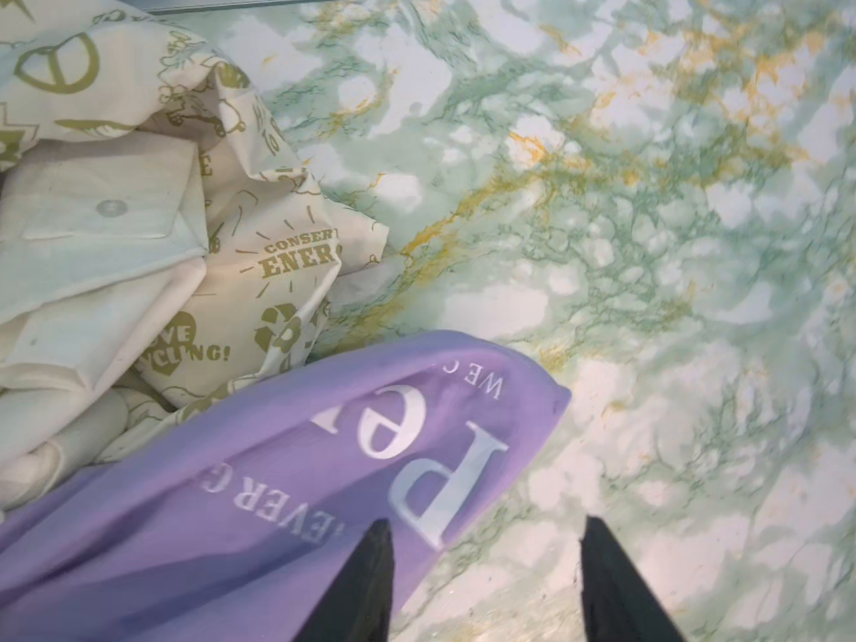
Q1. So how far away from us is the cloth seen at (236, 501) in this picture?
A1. 19.7 cm

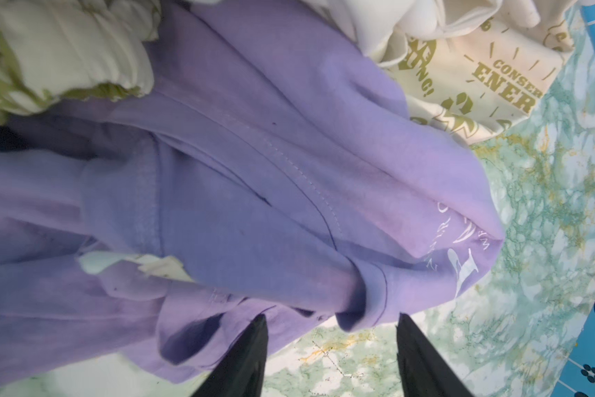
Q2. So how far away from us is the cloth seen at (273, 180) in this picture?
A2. 9.9 cm

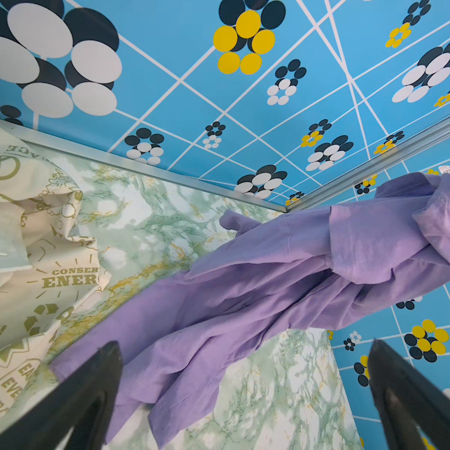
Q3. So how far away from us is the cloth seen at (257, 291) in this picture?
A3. 31.6 cm

